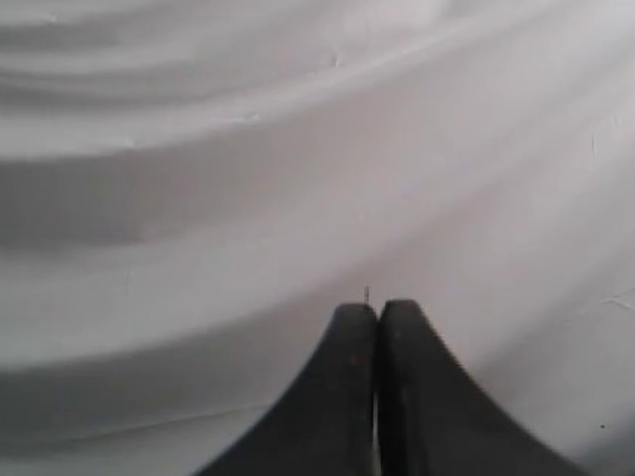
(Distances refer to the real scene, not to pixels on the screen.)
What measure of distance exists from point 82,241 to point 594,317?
26.16 inches

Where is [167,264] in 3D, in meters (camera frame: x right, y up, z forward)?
(-0.196, -0.033, 0.982)

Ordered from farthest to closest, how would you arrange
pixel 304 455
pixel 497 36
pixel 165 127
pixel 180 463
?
1. pixel 180 463
2. pixel 165 127
3. pixel 497 36
4. pixel 304 455

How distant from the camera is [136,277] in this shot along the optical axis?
39.08 inches

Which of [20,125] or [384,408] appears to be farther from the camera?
[20,125]

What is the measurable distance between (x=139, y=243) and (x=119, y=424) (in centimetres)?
25.5

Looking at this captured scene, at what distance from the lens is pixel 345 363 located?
0.095 m

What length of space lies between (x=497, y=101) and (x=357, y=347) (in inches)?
31.72

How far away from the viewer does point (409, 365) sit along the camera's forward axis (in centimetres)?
9.3

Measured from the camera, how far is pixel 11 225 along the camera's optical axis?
3.296ft

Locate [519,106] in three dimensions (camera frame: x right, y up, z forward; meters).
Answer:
(0.241, 0.157, 0.853)

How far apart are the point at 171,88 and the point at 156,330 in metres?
0.317

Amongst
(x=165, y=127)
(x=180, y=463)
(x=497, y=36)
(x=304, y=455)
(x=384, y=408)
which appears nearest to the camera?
(x=304, y=455)

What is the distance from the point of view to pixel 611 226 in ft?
2.821

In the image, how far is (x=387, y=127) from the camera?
35.02 inches

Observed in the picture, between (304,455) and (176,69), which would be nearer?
(304,455)

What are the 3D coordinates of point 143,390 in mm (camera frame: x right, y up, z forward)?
(-231, -202, 1021)

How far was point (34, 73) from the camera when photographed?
3.109 feet

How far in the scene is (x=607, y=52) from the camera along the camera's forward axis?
0.822 m

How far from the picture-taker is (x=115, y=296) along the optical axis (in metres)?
1.001

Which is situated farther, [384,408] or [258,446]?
[384,408]

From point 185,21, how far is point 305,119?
19.2cm

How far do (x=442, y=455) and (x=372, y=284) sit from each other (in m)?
0.861
